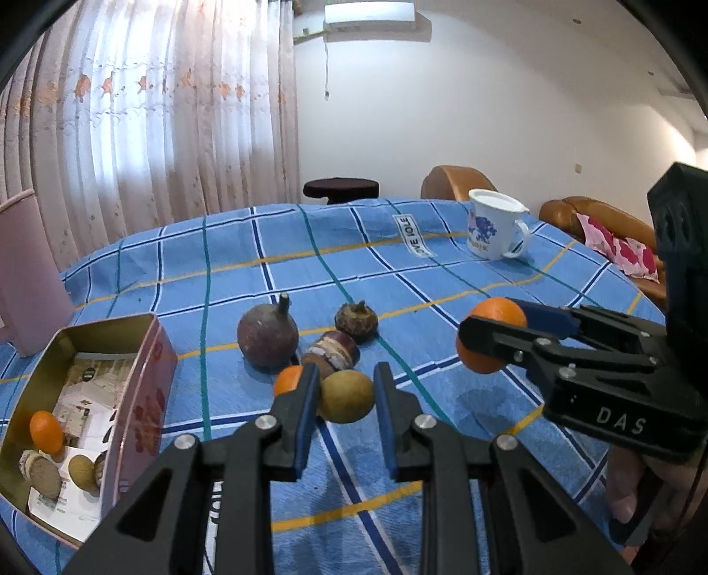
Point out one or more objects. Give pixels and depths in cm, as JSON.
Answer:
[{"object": "pink rectangular tin", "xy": [153, 354], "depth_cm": 16.4}, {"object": "small yellow-green round fruit", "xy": [348, 395], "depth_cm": 11.5}, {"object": "blue checked tablecloth", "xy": [443, 274], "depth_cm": 33.7}]

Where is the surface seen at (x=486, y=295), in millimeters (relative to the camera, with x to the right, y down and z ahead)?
(166, -9, 291)

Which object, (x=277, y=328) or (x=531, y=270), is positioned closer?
(x=277, y=328)

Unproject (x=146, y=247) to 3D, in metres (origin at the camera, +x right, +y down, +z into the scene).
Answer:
(-0.303, -0.085, 0.323)

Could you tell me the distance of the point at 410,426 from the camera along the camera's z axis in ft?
0.252

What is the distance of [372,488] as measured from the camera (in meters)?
0.126

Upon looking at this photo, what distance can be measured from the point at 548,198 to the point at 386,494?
10.103ft

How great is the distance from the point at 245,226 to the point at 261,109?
1848 mm

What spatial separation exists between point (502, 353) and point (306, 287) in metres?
0.237

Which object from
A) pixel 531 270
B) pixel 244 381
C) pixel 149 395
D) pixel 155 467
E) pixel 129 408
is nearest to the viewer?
pixel 155 467

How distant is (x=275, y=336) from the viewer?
0.188m

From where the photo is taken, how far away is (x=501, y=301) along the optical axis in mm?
137

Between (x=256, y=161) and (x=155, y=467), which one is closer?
(x=155, y=467)

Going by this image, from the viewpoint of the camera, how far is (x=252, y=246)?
0.359 meters

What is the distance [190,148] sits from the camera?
3.402ft

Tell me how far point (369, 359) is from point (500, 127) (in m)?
2.726

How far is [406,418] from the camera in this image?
0.081m

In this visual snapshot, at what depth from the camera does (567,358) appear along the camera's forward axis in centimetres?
7.6
